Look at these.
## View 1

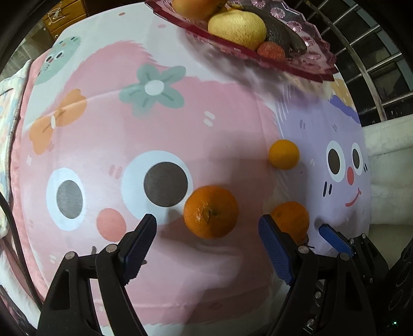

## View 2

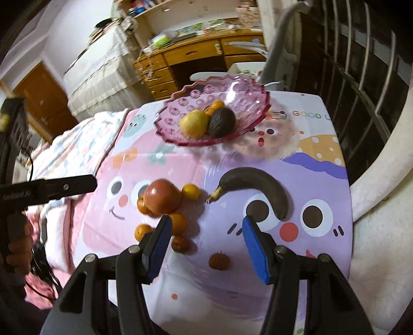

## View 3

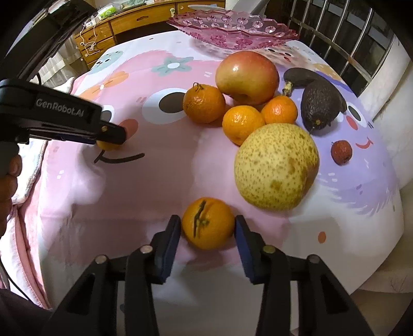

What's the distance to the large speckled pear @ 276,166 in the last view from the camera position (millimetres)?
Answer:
85 mm.
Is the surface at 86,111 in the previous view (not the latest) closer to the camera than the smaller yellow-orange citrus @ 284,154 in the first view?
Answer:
No.
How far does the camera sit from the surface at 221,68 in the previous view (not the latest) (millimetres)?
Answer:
1387 mm.
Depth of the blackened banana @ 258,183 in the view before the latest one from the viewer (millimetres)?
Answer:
251 mm.
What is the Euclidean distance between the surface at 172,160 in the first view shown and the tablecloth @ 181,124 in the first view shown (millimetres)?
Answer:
36 mm.
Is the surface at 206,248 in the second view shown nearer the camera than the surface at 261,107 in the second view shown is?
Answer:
Yes.
